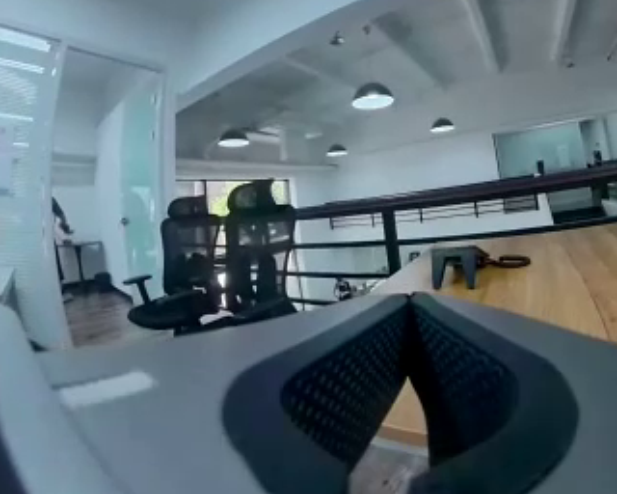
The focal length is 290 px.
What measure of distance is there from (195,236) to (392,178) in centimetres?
474.7

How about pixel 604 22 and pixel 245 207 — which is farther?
pixel 604 22

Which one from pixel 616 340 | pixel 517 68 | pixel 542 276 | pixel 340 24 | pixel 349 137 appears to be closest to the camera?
pixel 616 340

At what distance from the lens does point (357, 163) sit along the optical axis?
6.418 meters

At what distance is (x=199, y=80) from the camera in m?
2.412

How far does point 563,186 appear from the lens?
0.890 metres

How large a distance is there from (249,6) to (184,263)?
6.764 ft

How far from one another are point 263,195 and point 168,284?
1.272m

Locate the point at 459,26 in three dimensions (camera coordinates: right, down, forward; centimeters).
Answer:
(212.6, -328.2, 312.1)

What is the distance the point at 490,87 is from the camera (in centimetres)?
443.5

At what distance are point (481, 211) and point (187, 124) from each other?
6.016 metres

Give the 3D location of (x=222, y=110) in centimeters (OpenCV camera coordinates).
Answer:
(-182.1, -253.3, 554.6)

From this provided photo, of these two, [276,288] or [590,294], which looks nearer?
[590,294]

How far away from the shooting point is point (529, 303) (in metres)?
0.506

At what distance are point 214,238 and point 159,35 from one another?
1.966 metres

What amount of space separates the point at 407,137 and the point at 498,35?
9.420ft

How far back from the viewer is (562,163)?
13.593 feet

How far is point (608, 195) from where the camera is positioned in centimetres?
347.8

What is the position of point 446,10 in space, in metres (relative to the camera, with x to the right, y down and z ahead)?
(1.732, -3.222, 2.821)

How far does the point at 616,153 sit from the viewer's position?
3242mm

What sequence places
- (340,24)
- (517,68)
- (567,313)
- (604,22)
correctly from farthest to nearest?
(517,68)
(604,22)
(340,24)
(567,313)

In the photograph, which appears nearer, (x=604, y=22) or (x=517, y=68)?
(x=604, y=22)

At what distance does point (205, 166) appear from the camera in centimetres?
538.4
